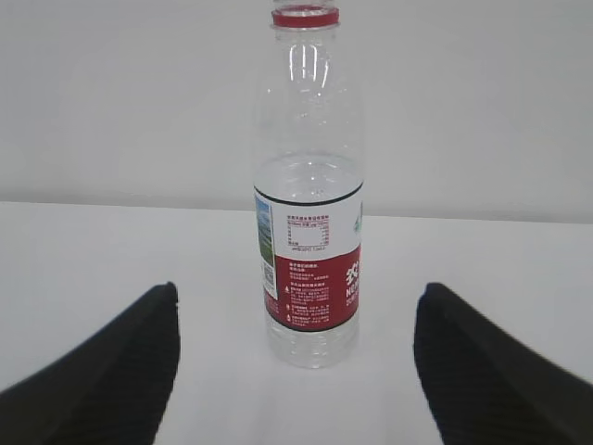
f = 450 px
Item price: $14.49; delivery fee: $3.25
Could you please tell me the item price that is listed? The item price is $14.49.
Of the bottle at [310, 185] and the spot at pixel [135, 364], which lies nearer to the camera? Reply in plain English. The spot at pixel [135, 364], by the look of it.
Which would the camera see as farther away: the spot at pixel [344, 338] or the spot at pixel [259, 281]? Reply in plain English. The spot at pixel [259, 281].
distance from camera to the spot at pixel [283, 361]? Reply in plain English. It's roughly 29.6 cm from the lens.
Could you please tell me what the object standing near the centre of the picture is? It is a clear plastic bottle with a red and white label.
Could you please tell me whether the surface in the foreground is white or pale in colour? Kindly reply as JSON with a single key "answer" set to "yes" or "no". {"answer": "yes"}
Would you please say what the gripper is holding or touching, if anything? Nothing at all
